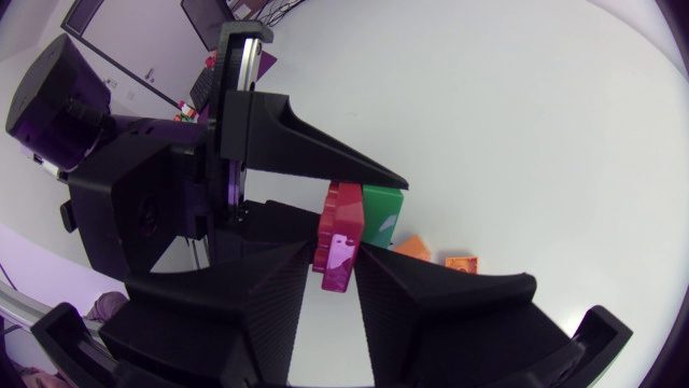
Input: what's the real distance the green brick @ (382, 211) to point (454, 115)
Measure in inches. Answer in a sentence.
Output: The Euclidean distance from the green brick @ (382, 211) to point (454, 115) measures 9.0 inches.
Input: Is the gap between the camera and the green brick @ (382, 211) smaller than 8 inches? (yes/no)
Output: yes
Input: What's the range from the camera to point (473, 207) in inches? Answer in a sentence.
Output: From where the picture was taken, point (473, 207) is about 8.8 inches away.
Input: Report the depth value at point (198, 191). Measure in inches. Answer in a sentence.
Output: The camera sees point (198, 191) at a depth of 3.8 inches.
Input: Estimate the distance from the camera to point (298, 57). Measure in inches. Answer in a sentence.
Output: From where the picture was taken, point (298, 57) is about 21.6 inches away.
Input: depth of point (506, 229)
Measure in inches. Answer in a sentence.
Output: As far as I can tell, point (506, 229) is 7.7 inches from the camera.
Input: What's the range from the camera to point (243, 43) in inches? Answer in a sentence.
Output: The distance from the camera to point (243, 43) is 3.8 inches.
Input: distance from camera to point (454, 115) in inches? Answer in a sentence.
Output: From the viewpoint of this photo, point (454, 115) is 10.8 inches away.
